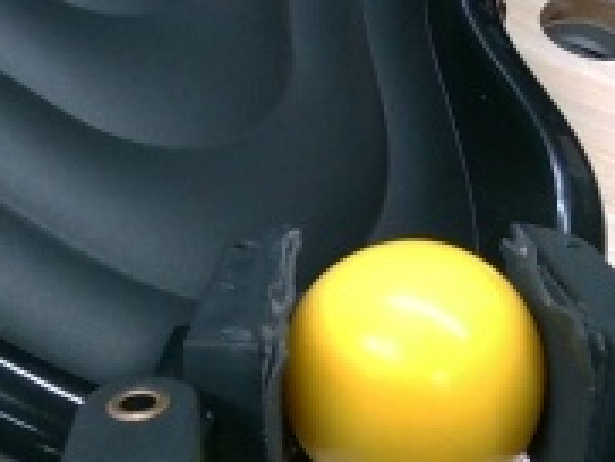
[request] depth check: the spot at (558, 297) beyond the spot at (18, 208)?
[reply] no
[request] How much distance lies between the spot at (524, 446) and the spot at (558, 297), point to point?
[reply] Roughly 1.9cm.
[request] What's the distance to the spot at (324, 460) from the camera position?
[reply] 8.7cm, roughly.
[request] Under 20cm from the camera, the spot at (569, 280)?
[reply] yes
